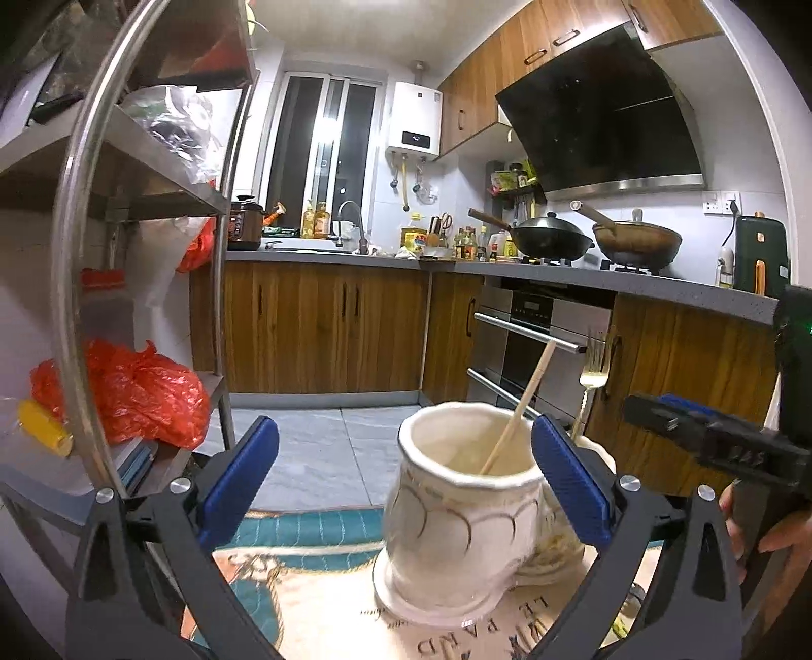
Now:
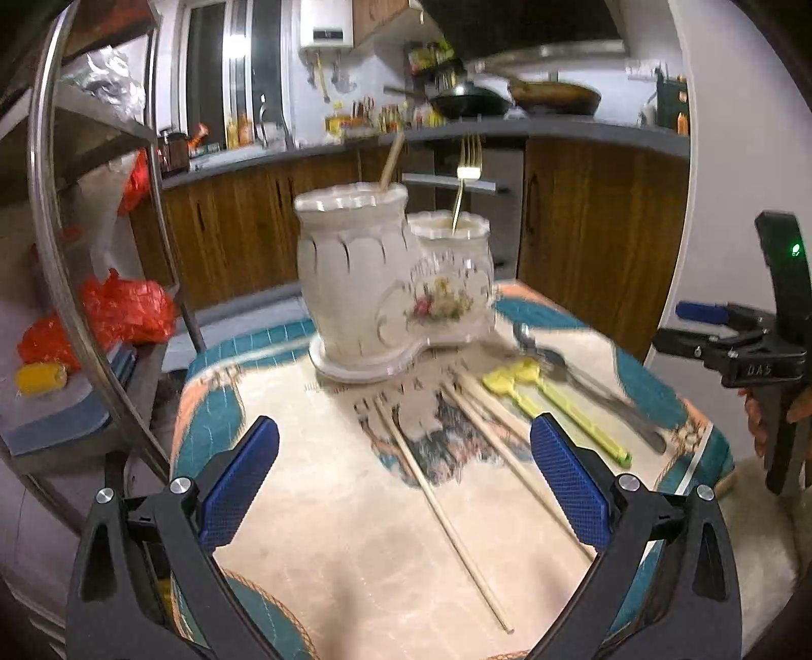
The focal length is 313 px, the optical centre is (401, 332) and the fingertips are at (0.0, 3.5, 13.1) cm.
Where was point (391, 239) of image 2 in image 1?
[524, 515]
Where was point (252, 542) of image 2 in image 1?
out of view
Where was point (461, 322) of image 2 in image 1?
[555, 565]
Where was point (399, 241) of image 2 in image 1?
[532, 514]
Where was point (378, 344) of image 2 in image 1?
[464, 600]
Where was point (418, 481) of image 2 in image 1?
out of view
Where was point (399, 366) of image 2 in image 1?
[478, 615]
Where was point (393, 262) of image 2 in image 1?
[519, 539]
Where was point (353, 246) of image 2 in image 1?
[480, 527]
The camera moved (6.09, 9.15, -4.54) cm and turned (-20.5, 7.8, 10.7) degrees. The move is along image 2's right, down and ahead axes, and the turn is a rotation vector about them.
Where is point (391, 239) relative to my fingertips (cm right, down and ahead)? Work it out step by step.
Match in image 1: (524, 515)
Lens distortion: too large to triangulate
Estimated depth ≈ 20.4 cm
Right of the camera ≈ -0.7 cm
Down from the camera ≈ -6.3 cm
From the fingertips = (right, down, depth) - fingertips = (-0.7, -6.3, 20.4) - (0.0, 3.5, 13.1) = (-0.7, -9.8, 7.3) cm
Would the fingertips close on that exact spot? no
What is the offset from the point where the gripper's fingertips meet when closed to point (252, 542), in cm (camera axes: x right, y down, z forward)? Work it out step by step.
Match in image 1: out of view, so can't triangulate
Estimated depth ≈ 13.8 cm
Right of the camera ≈ -8.8 cm
Down from the camera ≈ 12.3 cm
From the fingertips = (right, down, depth) - fingertips = (-8.8, 12.3, 13.8) - (0.0, 3.5, 13.1) = (-8.8, 8.8, 0.7) cm
Would the fingertips close on that exact spot? no
